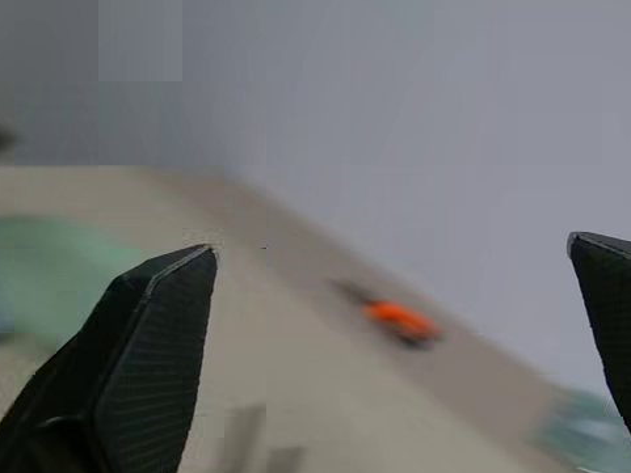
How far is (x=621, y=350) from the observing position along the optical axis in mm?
83

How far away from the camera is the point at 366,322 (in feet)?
2.127

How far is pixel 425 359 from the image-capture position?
0.606m

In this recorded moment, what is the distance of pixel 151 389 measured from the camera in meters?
0.072

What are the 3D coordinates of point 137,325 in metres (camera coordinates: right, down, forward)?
(-0.023, 0.012, 0.069)

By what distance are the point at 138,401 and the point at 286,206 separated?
823 mm

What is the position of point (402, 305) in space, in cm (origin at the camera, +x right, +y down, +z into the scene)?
(12.2, 9.8, 72.7)

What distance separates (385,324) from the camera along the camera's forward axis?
0.655 metres

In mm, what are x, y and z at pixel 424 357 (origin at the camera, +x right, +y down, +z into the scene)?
(129, 143, 608)

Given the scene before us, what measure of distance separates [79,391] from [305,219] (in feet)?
2.657

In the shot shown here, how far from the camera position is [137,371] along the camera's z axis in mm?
68

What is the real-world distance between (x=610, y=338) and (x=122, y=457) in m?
0.078

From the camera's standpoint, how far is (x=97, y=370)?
0.063 metres

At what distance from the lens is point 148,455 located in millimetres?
71

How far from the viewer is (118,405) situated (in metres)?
0.064
